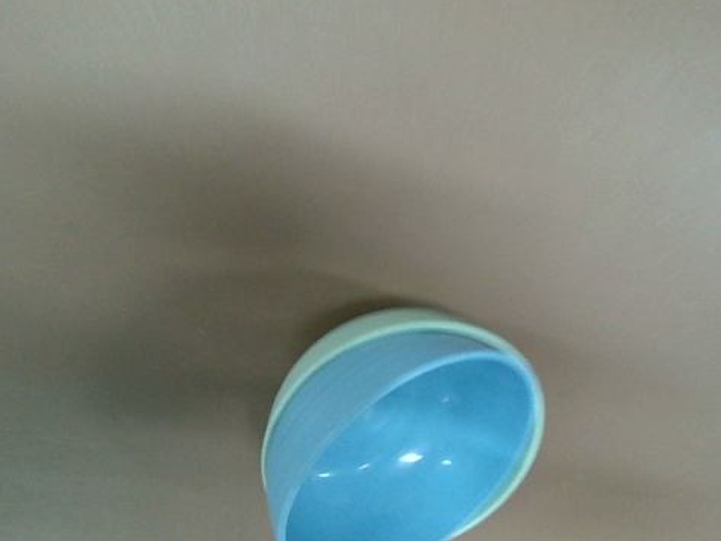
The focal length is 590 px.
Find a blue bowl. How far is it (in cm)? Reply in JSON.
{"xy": [397, 445], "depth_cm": 31.6}
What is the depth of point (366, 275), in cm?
28.4
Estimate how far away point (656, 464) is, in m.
0.40
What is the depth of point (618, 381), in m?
0.35
